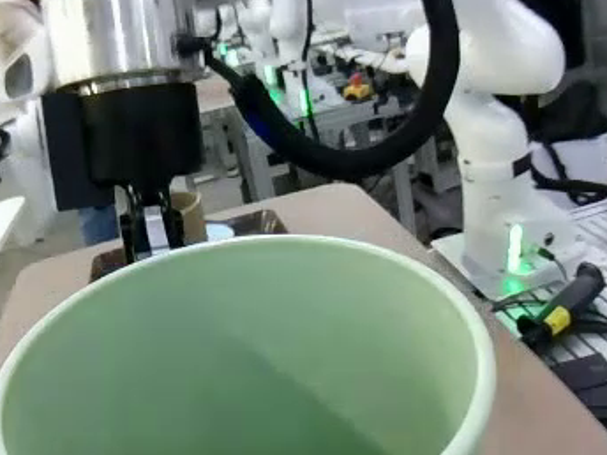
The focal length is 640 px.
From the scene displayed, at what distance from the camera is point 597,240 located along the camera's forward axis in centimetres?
106.2

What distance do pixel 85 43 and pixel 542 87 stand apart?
71.6 centimetres

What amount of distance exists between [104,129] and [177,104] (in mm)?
40

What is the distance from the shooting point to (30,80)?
1.130 feet

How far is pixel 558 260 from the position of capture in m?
0.977

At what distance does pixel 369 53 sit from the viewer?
263.1cm

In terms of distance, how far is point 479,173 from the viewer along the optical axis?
0.961 meters

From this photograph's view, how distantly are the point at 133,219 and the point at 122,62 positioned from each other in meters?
0.083

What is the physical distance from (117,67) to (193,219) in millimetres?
329

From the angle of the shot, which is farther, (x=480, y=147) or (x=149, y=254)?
(x=480, y=147)

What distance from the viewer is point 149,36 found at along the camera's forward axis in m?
0.322

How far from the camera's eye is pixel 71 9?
0.320m

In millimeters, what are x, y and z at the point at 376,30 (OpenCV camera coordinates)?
(307, -789, 2509)

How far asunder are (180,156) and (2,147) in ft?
0.316

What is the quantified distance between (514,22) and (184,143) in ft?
2.086

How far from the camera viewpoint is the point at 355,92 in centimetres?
244.0

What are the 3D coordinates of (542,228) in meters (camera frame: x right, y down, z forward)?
(0.381, -0.003, 0.979)

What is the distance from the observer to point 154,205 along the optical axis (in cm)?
32.6

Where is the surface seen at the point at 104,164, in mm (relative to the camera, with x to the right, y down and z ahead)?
(-101, -33, 319)
